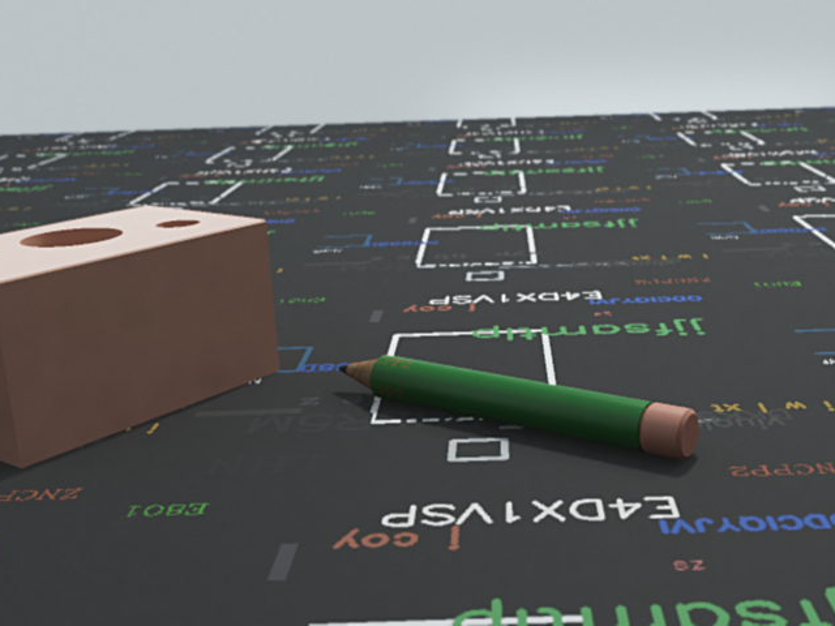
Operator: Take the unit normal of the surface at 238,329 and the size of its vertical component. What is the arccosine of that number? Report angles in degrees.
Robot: 90
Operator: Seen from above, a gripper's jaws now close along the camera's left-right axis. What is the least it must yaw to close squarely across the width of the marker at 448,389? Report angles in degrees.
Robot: 52
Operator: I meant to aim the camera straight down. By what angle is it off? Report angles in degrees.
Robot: 75
